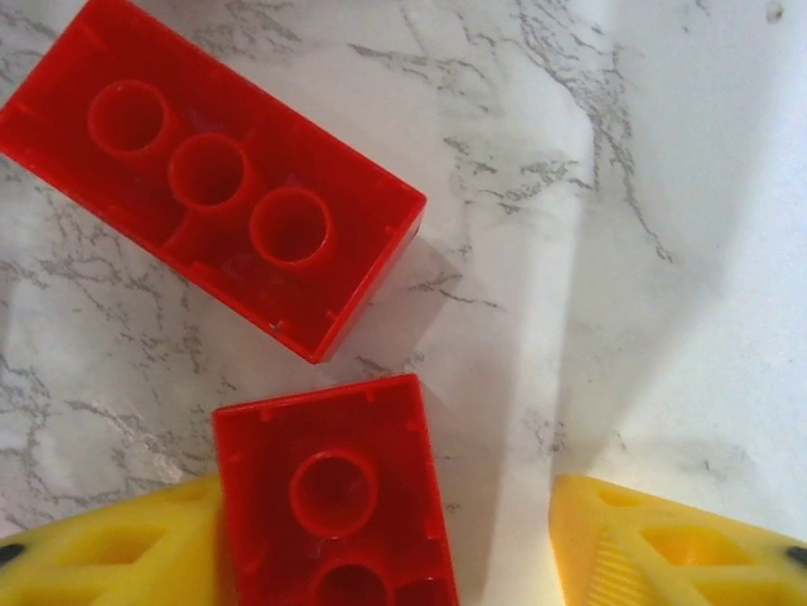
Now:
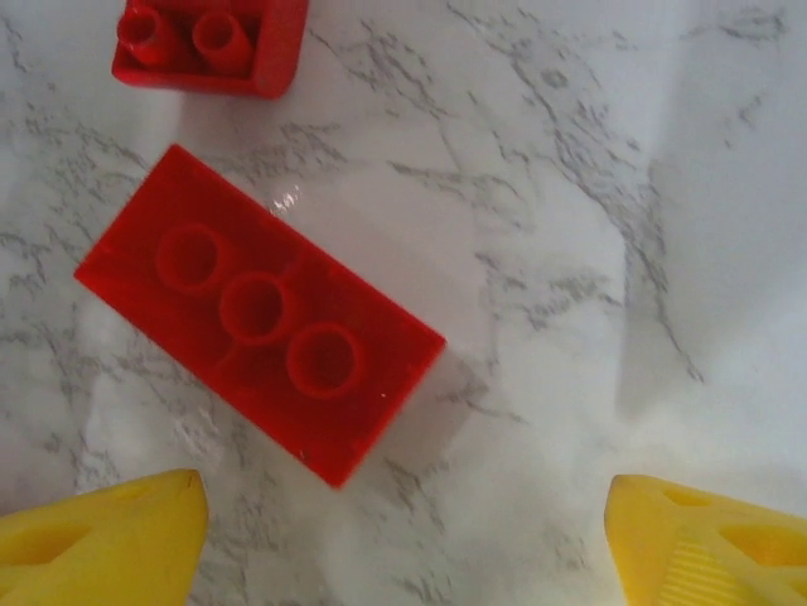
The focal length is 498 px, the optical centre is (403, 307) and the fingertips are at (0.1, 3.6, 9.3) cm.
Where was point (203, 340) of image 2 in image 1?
[150, 209]
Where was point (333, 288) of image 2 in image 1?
[299, 146]
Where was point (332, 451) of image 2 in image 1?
[306, 322]
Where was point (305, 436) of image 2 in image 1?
[274, 308]
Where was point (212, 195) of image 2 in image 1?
[153, 48]
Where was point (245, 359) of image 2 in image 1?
[201, 233]
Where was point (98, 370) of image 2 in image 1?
[17, 276]
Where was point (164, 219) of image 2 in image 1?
[95, 75]
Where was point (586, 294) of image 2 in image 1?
[557, 178]
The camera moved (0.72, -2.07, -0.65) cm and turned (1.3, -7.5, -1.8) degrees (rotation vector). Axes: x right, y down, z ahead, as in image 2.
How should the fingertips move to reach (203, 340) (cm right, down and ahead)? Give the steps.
Same point in image 1: (150, 209)
Lens distortion: small
Without the rotation = (150, 209) rotated by (-1.3, 7.5, 1.8) degrees = (231, 219)
Shift in y = 219 − 340 = -121 px
Pixels from centre = 219 − 307 = -88 px
Depth = (focal length × move down − pixels from centre × move ahead) ÷ shift = (498 × (-2.07) − (-88) × (-0.65)) ÷ (-121) = (-1030.86 − 57.2) ÷ (-121) = -1088.06 ÷ (-121) = 9.0 cm
Right of the camera = (x − centre x) × depth ÷ focal length = (203 − 403) × 9.0 ÷ 498 = -3.6 cm
Down from the camera = (y − centre y) × depth ÷ focal length = (340 − 307) × 9.0 ÷ 498 = 0.6 cm
Offset = (right, down, depth) − fingertips = (-3.6, 0.6, 9.0) − (0.1, 3.6, 9.3) = (-3.7, -3.0, -0.3) cm
Would closing now pinch that exact spot? no
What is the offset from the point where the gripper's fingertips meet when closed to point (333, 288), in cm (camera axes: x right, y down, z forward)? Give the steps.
Same point in image 1: (299, 146)
Lens distortion: small
Without the rotation = (299, 146) rotated by (-1.3, 7.5, 1.8) degrees = (371, 159)
Shift in y = 159 − 288 = -129 px
Pixels from centre = 159 − 307 = -148 px
Depth = (focal length × move down − pixels from centre × move ahead) ÷ shift = (498 × (-2.07) − (-148) × (-0.65)) ÷ (-129) = (-1030.86 − 96.2) ÷ (-129) = -1127.06 ÷ (-129) = 8.7 cm
Right of the camera = (x − centre x) × depth ÷ focal length = (333 − 403) × 8.7 ÷ 498 = -1.2 cm
Down from the camera = (y − centre y) × depth ÷ focal length = (288 − 307) × 8.7 ÷ 498 = -0.3 cm
Offset = (right, down, depth) − fingertips = (-1.2, -0.3, 8.7) − (0.1, 3.6, 9.3) = (-1.3, -3.9, -0.6) cm
Would closing now pinch that exact spot? no
